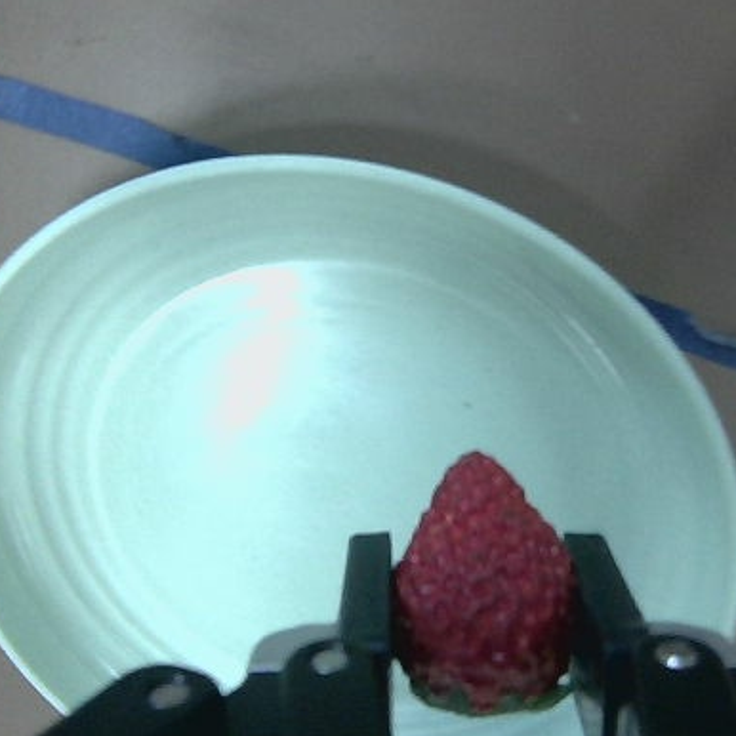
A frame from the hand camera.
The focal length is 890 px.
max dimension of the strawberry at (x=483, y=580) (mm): 39
